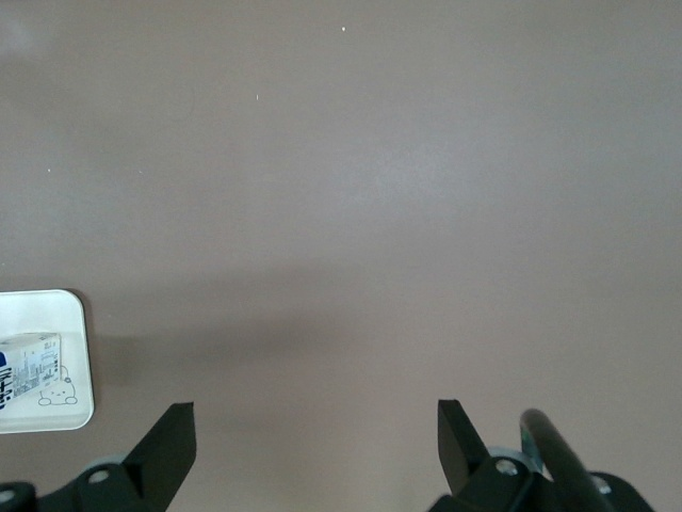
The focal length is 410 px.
Operator: Find the real distance, not the image one, between the spot at pixel [190, 303] and the spot at pixel [256, 459]. [cm]
Robot: about 26.7 cm
Operator: Find the real distance, not the image one, between the spot at pixel [9, 202] and the spot at pixel [208, 61]. [cm]
Robot: about 36.5 cm
Operator: Find the real distance, not the image one, between the spot at pixel [377, 294] and the spot at pixel [448, 165]. [cm]
Robot: about 21.7 cm
Operator: camera to the spot at pixel [190, 303] distance pls
[cm]
Robot: about 62.4 cm
Operator: What's the depth of the spot at pixel [256, 459] in this frame, in cm?
Robot: about 64.6 cm
Operator: Compute the depth of the spot at pixel [377, 294] in camera coordinates. [cm]
Robot: about 62.2 cm
